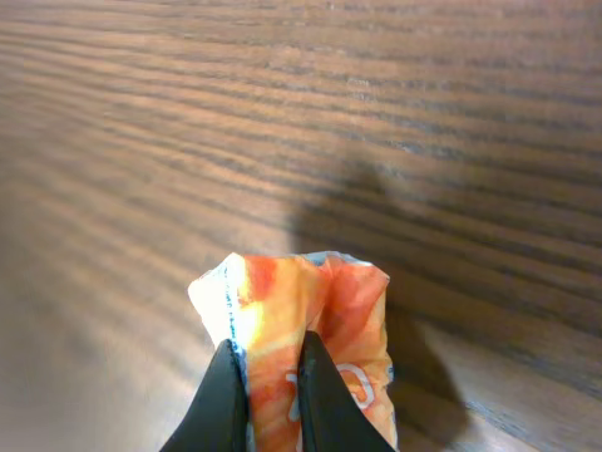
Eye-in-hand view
Q: From where the camera stands, is the spot at (216, 407) or the spot at (40, 224) closer?
A: the spot at (216, 407)
Q: In terms of distance to the camera, which is greater: the spot at (509, 334) or the spot at (33, 389)?
A: the spot at (33, 389)
Q: How much distance separates the camera from the spot at (14, 37)? A rough figure will do.
A: ~7 inches
Q: What is the distance between the camera and the spot at (70, 256)? A rough figure will do.
A: ~6 inches
